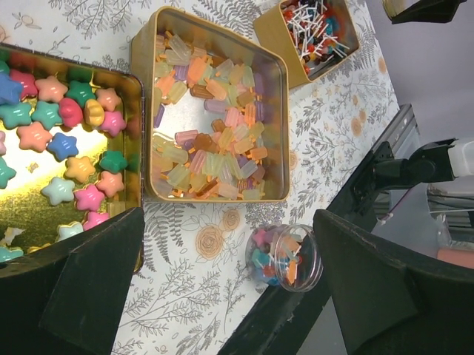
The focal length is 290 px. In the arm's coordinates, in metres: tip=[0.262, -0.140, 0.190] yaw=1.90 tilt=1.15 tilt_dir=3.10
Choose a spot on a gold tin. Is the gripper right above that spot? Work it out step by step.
Gold tin: at (221, 42)
Where the gripper would land: (119, 217)
Gap right in the image ≈ 0.091 m
Gap up in the image ≈ 0.200 m
Image right, in the arm's axes = (cos(yaw), sin(yaw)) = (cos(1.90), sin(1.90)) = (-0.323, 0.946)
Image up, in the arm's axes = (-sin(yaw), cos(yaw)) = (-0.946, -0.323)
Move = gap right * image right + gap up * image up = 0.091 * (-0.323, 0.946) + 0.200 * (-0.946, -0.323) = (-0.219, 0.021) m
Goal = tip + move = (0.262, -0.140) + (-0.219, 0.021) = (0.043, -0.119) m
Distance to move = sqrt((-0.219)^2 + 0.021^2) = 0.220 m
Lined up (within 0.02 m)? 0.220 >= 0.02, so no
